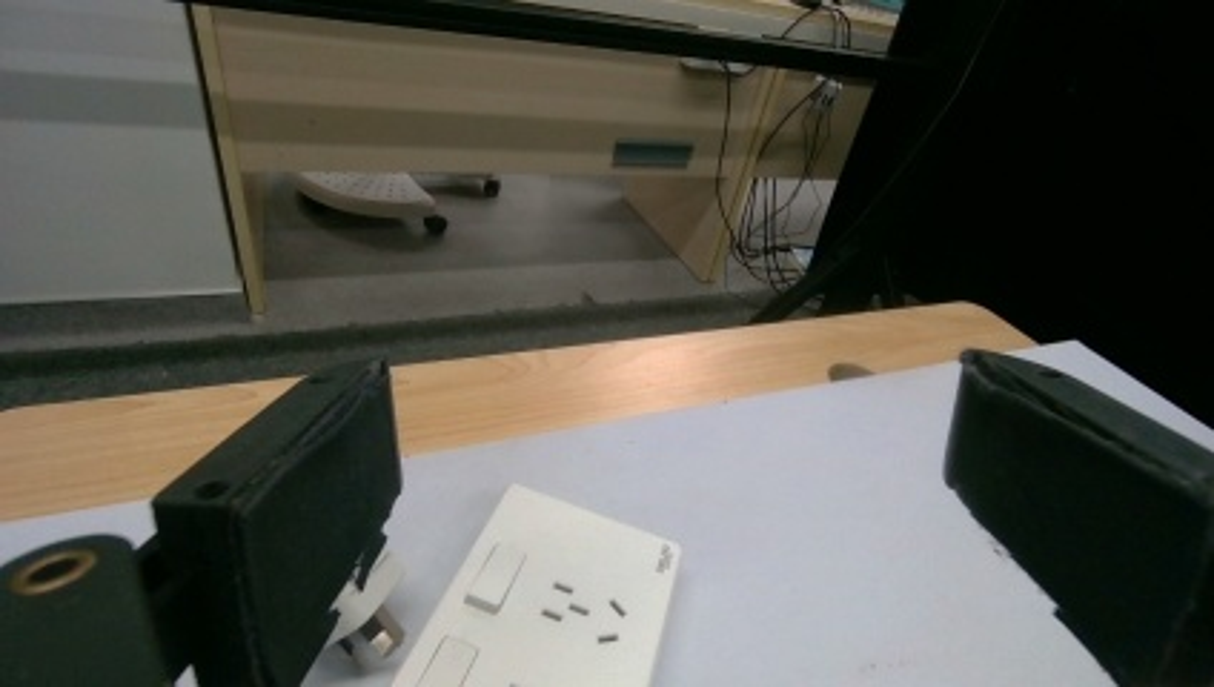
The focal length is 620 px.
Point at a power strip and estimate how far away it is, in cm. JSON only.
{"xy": [551, 614], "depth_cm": 24.1}
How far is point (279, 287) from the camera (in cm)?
145.1
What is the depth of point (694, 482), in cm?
34.4
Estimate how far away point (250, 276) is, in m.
1.282
